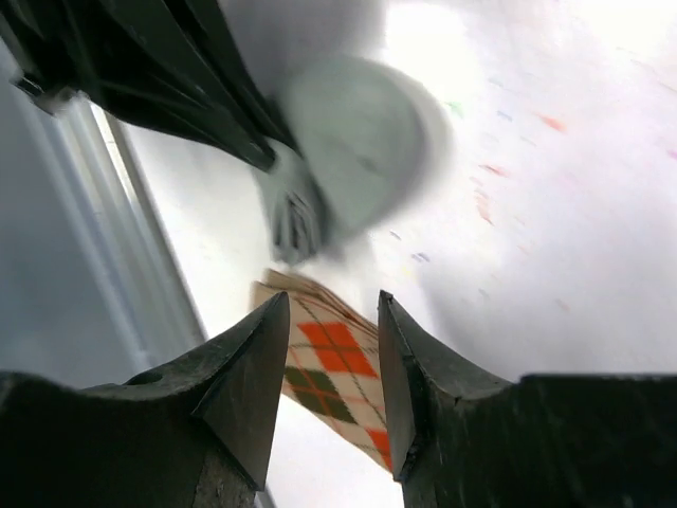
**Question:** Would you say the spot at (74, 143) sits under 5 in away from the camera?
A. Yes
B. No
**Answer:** B

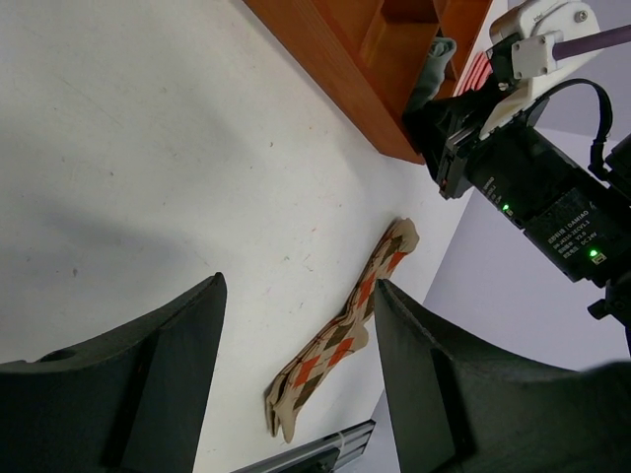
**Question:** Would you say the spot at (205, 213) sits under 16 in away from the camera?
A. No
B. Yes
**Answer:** B

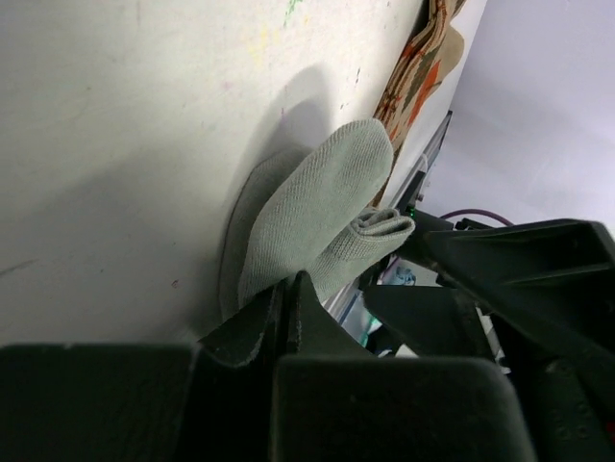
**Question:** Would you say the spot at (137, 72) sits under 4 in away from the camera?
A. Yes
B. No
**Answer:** A

